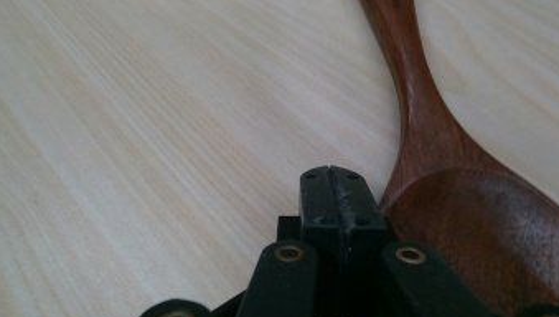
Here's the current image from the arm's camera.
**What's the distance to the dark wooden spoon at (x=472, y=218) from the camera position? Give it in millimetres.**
Approximately 88 mm.

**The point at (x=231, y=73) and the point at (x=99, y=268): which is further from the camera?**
The point at (x=231, y=73).

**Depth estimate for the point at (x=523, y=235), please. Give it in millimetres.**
Approximately 84 mm.

